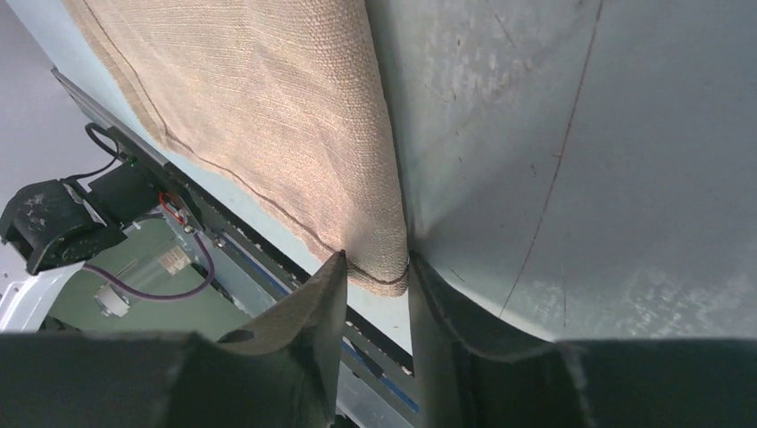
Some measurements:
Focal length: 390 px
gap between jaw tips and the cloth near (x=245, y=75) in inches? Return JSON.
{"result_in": 3.3}
